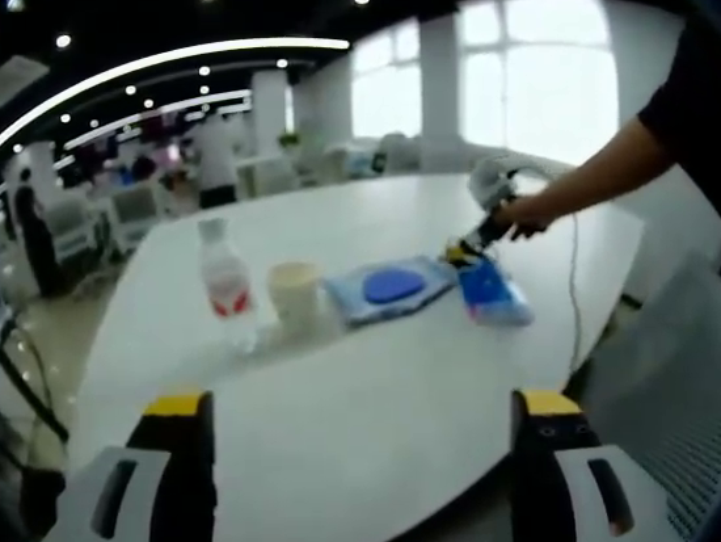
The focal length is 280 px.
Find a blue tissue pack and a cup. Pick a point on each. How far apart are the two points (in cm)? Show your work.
Blue tissue pack: pixel (349, 288), depth ≈ 44.1 cm
Cup: pixel (292, 281), depth ≈ 33.7 cm
Gap across the image ≈ 6.7 cm
Depth gap = 44.1 − 33.7 = 10.4 cm
Total distance = √(gap across the image² + depth gap²) = √(6.7² + 10.4²) = 12.4 cm
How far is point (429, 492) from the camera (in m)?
0.176
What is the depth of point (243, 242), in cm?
66.8
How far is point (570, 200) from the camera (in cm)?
30.1
